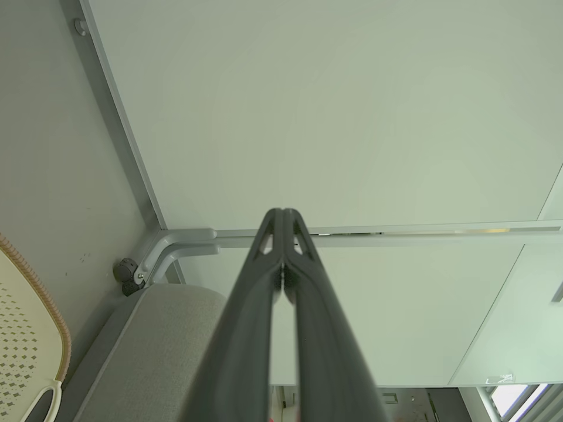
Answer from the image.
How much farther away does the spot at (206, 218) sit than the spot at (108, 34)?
By about 29.7 centimeters.
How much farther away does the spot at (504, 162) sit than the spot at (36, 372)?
By about 33.8 centimeters.
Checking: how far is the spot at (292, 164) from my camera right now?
It's roughly 77.7 centimeters from the lens.
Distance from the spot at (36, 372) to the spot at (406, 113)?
It comes to 86.2 centimeters.
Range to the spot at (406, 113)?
Looks like 68.4 centimeters.
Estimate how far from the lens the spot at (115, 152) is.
The depth is 77.9 centimeters.
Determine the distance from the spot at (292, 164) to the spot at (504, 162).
That's roughly 55.4 centimeters.
